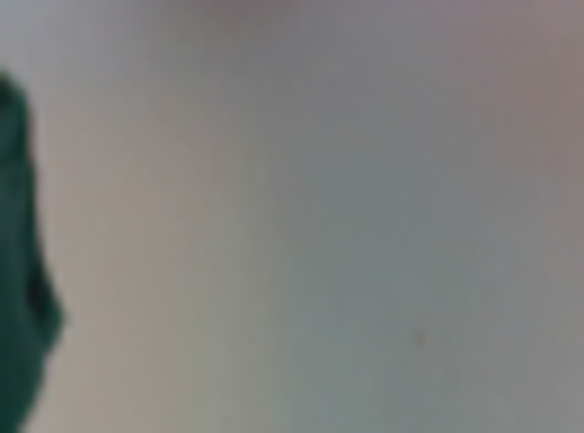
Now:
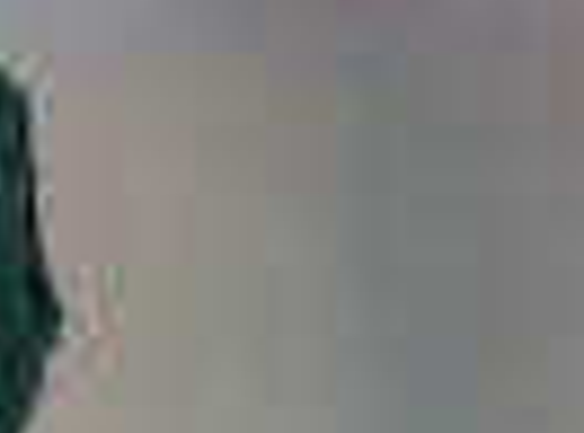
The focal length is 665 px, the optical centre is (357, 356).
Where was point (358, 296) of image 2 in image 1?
[349, 309]
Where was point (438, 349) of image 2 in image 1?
[438, 370]
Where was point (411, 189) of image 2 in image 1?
[411, 191]
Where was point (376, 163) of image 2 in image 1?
[371, 160]
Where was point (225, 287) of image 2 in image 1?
[202, 296]
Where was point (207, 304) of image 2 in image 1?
[182, 316]
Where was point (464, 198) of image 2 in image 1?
[471, 202]
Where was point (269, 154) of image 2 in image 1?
[252, 149]
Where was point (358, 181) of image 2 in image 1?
[351, 180]
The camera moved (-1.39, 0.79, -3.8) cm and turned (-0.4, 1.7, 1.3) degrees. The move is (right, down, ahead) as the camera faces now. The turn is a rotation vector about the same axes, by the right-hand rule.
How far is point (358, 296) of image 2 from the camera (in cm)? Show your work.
Same point in image 1: (349, 309)
Lens distortion: small
With the camera's turn undone = (349, 309) rotated by (0.4, -1.7, -1.3) degrees = (328, 305)
Disparity in x = 328 - 358 = -30 px
Pixels from centre = 328 - 357 = -29 px
Depth = (focal length × move right - pixels from centre × move ahead) / disparity = (665 × (-1.39) - (-29) × (-3.8)) / (-30) = (-924.35 - 110.2) / (-30) = -1034.55 / (-30) = 34.5 cm
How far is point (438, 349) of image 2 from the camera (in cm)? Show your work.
Same point in image 1: (438, 370)
Lens distortion: small
With the camera's turn undone = (438, 370) rotated by (0.4, -1.7, -1.3) degrees = (418, 364)
Disparity in x = 418 - 438 = -20 px
Pixels from centre = 418 - 357 = 61 px
Depth = (focal length × move right - pixels from centre × move ahead) / disparity = (665 × (-1.39) - 61 × (-3.8)) / (-20) = (-924.35 - (-231.8)) / (-20) = -692.55 / (-20) = 34.6 cm
